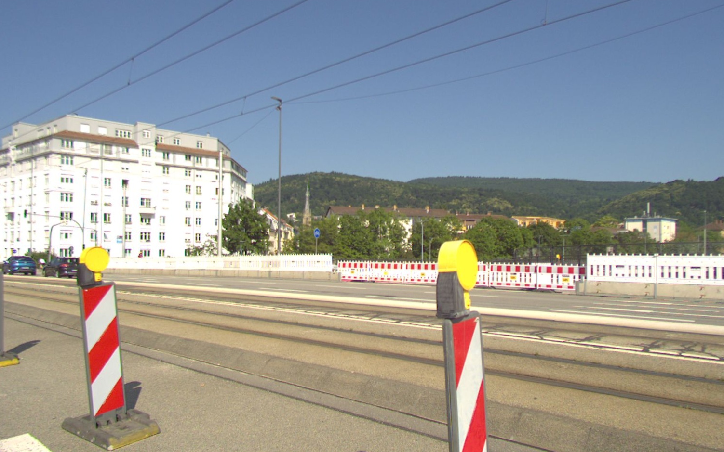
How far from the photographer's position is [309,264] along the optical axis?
27.4 m

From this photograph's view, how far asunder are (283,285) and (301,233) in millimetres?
53099

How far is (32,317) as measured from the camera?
402 inches

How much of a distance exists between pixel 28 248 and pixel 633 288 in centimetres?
8676

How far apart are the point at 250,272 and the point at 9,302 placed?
60.9 feet

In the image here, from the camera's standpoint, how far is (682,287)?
1575 centimetres

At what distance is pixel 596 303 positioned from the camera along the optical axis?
46.9ft

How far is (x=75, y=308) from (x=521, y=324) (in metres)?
9.63

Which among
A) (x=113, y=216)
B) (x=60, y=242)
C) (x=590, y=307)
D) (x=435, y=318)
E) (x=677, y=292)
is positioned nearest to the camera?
(x=435, y=318)

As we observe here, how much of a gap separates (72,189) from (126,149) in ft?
34.2

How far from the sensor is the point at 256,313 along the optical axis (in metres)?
9.84

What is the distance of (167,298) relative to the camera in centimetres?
1339

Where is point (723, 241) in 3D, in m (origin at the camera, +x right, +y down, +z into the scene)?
(16.17, 0.71, 21.92)

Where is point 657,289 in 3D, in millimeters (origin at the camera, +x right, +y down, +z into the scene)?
(9789, 2067, 16166)

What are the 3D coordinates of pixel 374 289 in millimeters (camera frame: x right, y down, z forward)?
(528, 2654, 20459)

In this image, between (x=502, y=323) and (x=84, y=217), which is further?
(x=84, y=217)

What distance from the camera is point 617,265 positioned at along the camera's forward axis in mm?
17135

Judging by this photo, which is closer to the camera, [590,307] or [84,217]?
[590,307]

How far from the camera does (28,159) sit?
253ft

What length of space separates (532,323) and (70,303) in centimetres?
1109

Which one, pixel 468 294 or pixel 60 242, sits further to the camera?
pixel 60 242

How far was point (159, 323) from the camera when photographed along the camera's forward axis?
27.7 feet

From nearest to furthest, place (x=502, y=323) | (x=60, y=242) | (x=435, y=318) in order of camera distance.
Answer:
(x=502, y=323)
(x=435, y=318)
(x=60, y=242)
